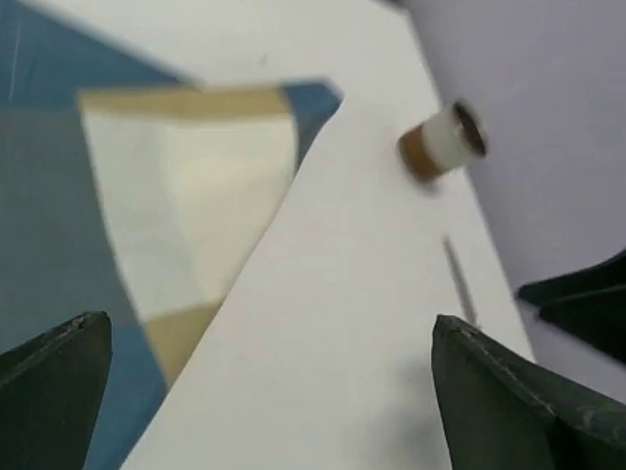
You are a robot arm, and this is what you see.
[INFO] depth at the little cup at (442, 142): 27.3 inches.
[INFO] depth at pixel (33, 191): 13.1 inches.
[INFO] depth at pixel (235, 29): 21.5 inches.
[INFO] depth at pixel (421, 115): 31.1 inches.
